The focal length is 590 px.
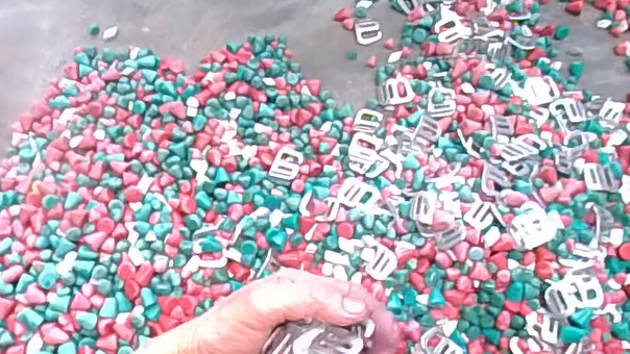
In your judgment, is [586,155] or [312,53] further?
[312,53]

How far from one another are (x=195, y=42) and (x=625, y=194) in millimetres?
441

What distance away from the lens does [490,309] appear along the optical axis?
471mm

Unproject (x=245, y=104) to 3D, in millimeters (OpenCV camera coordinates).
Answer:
(-66, -69, 564)

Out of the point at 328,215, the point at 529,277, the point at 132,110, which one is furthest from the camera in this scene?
the point at 132,110

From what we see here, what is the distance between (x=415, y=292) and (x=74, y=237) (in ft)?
0.918

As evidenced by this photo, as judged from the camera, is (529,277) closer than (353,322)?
No

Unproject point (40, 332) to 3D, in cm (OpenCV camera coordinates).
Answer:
(-21.4, 12.2, 45.9)

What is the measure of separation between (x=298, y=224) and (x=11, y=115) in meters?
0.306

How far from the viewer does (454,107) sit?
1.801 ft

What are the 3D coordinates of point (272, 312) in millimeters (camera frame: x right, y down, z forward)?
(-22, 69, 300)

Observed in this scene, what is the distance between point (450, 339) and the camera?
461 mm

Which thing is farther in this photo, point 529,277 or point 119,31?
point 119,31

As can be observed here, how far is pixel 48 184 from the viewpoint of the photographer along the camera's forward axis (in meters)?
0.518

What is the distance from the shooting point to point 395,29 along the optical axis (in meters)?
0.620

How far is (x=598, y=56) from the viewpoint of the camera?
60.5 cm

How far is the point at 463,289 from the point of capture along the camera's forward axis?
0.464 meters

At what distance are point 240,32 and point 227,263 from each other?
0.862ft

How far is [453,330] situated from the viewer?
46.5 centimetres

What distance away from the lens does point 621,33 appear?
615mm

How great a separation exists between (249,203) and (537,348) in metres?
0.258

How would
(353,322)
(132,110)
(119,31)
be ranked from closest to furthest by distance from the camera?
(353,322), (132,110), (119,31)

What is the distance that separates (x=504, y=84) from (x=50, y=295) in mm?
437
